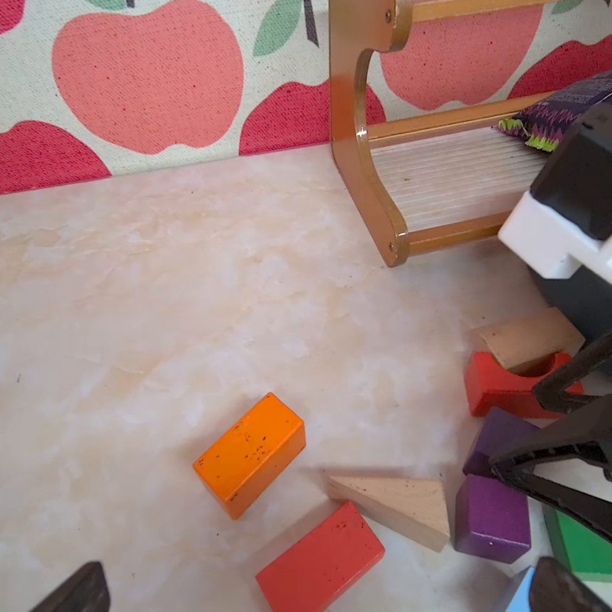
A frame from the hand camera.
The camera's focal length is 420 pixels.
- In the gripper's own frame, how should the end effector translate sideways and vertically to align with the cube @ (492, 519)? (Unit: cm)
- To line the gripper up with the cube @ (492, 519) in its own frame, it should move 8.6 centimetres right and 7.4 centimetres down.
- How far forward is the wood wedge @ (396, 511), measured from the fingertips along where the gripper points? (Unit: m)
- About 0.087 metres, forward only.
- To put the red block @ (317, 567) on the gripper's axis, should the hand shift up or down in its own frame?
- For pointing at the red block @ (317, 567), the required vertical shift in the tool frame is down.
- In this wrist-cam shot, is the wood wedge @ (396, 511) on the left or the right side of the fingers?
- Right, as far as I can tell.
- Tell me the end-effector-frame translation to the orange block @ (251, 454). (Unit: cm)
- Move the gripper 3.4 centimetres left, 6.6 centimetres down and 11.4 centimetres forward.
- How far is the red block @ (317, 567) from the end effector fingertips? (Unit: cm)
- 12.2 centimetres away.
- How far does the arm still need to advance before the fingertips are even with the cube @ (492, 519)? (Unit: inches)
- 3.1 inches in the pointing direction.
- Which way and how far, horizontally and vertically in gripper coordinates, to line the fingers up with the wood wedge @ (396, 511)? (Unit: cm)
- To line the gripper up with the wood wedge @ (396, 511) in its own frame, it should move 4.1 centimetres right and 7.6 centimetres down.
